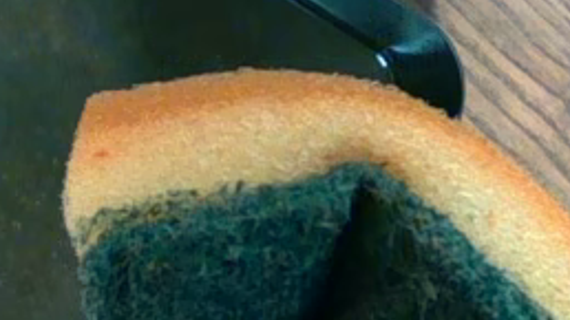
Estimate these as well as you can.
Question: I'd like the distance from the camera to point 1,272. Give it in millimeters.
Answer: 231mm

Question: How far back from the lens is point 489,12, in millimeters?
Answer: 284mm

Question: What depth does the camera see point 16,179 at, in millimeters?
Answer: 230mm

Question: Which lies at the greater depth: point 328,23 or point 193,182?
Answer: point 328,23

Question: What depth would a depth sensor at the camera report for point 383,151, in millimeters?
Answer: 64mm

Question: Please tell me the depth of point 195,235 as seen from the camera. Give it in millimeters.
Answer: 61mm

